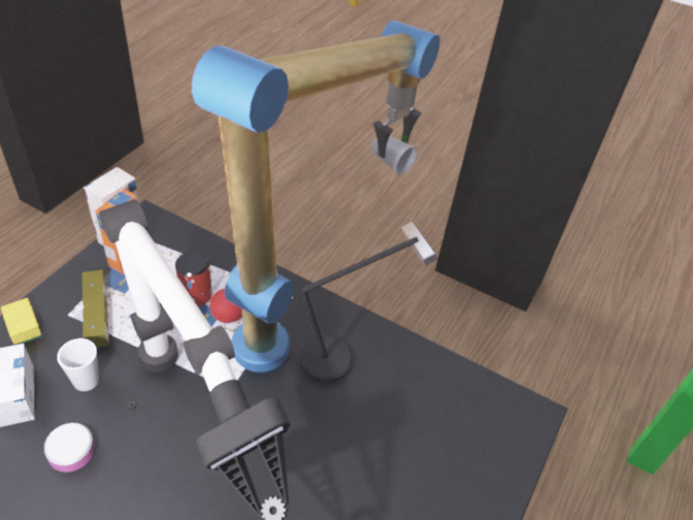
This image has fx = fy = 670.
From the camera, how far is the spot at pixel [70, 343]? A rough figure will do. Tell me briefly. Looks like 4 feet.
Depth to the box near [10, 385], please. A rough figure will do. Tell me briefly. Roughly 4 feet.
How far do you reckon the spot at pixel [228, 323] is from the cup near [397, 155]? A rough figure will do. Tell me briefly. About 2 feet apart.
Estimate depth: the spot at pixel [64, 461]. A rough figure will do. Tell me briefly. The depth is 4 feet.
Find the distance between the sponge near [21, 322] and the spot at pixel [64, 461]. A rough figure will do. Tell me briefly. That's roughly 1 foot.
Checking: how far is the spot at pixel [50, 36] from the can near [195, 275]? A rough figure will do. Tell me briefly. It comes to 5 feet.
How do the cup near [397, 155] and the spot at pixel [90, 364] compare, which is closer to the camera? Tell me briefly. Closer: the spot at pixel [90, 364]
